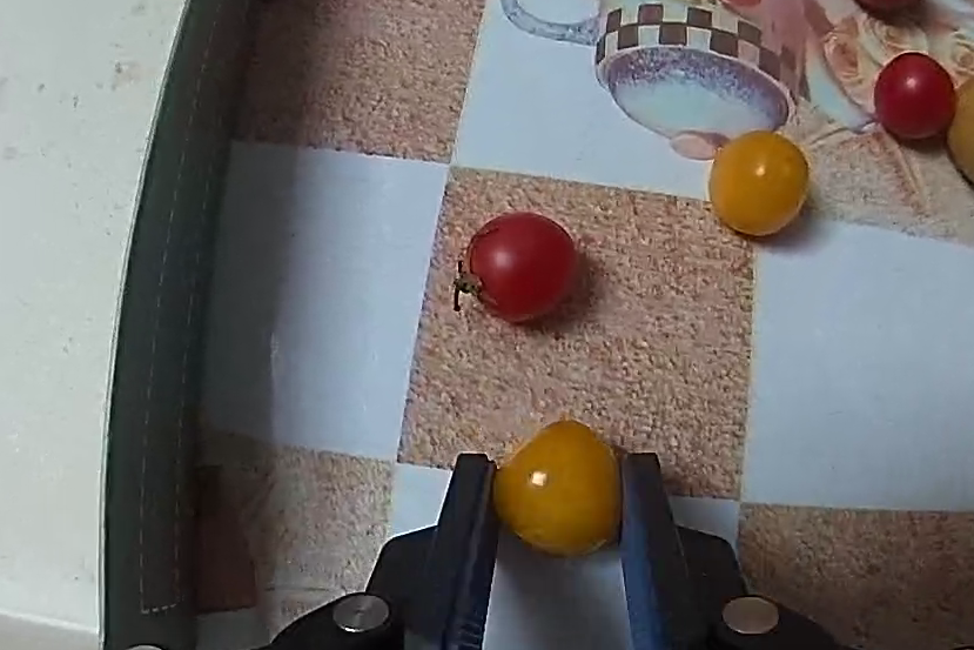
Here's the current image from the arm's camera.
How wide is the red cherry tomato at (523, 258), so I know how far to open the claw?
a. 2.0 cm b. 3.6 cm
a
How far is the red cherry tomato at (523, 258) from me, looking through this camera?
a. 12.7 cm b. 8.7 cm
a
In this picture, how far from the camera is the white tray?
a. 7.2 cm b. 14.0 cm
b
